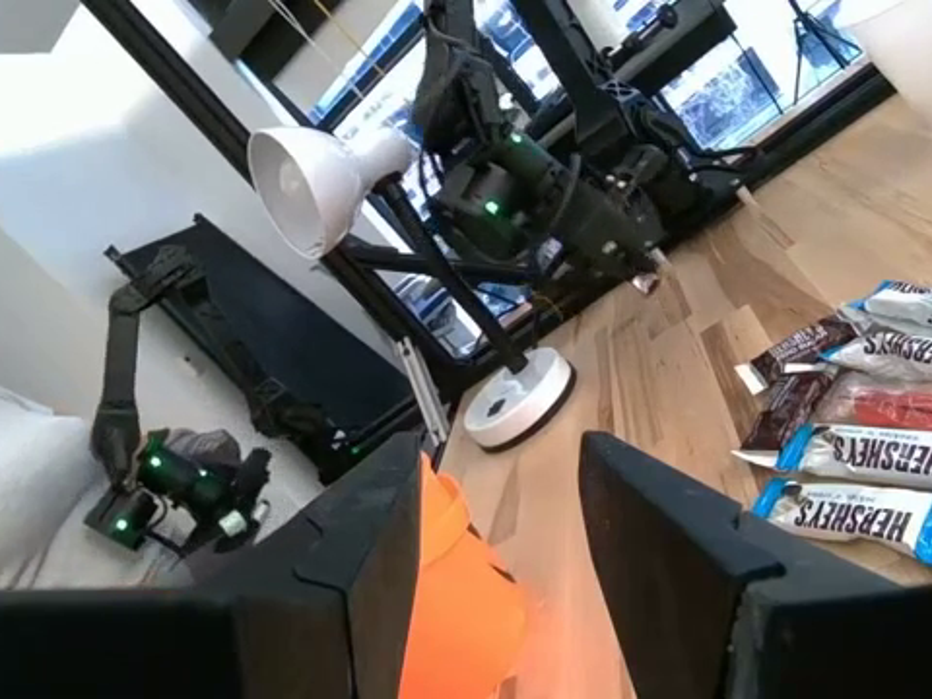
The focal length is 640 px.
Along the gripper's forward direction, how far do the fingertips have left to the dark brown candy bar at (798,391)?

~24.3 centimeters.

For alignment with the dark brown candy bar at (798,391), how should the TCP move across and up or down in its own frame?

Right: 19.6 centimeters and down: 9.6 centimeters.

